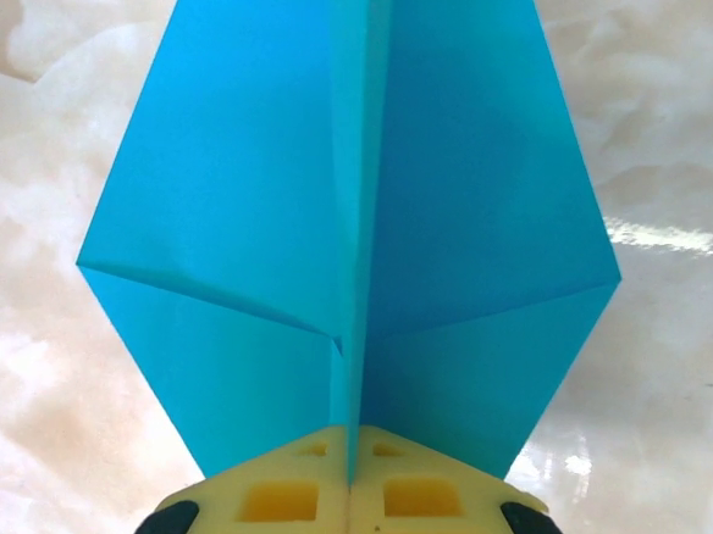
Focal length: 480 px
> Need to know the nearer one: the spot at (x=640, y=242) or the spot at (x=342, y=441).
The spot at (x=342, y=441).
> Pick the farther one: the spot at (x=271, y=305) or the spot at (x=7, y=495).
The spot at (x=7, y=495).
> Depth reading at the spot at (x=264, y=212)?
97 mm.
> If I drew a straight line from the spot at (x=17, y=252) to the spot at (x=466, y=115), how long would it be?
127 mm.
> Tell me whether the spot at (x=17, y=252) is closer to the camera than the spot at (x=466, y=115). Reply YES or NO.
NO.
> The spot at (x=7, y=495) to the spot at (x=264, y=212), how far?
131 mm.
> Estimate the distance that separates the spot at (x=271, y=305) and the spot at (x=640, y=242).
83 mm.
